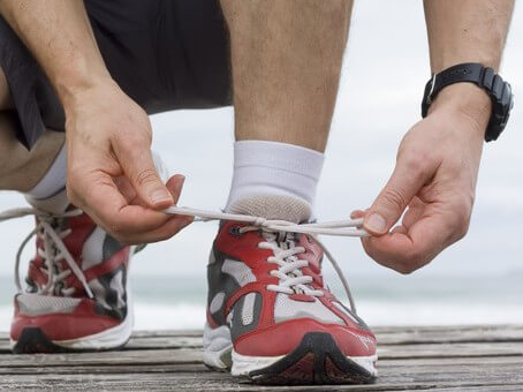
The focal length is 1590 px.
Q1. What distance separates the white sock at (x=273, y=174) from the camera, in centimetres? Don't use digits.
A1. one hundred thirty-seven centimetres

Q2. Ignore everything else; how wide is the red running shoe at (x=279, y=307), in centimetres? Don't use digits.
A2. twelve centimetres

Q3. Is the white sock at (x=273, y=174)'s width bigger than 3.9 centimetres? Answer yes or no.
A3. yes

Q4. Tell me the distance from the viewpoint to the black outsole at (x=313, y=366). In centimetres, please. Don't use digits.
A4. one hundred twenty-nine centimetres

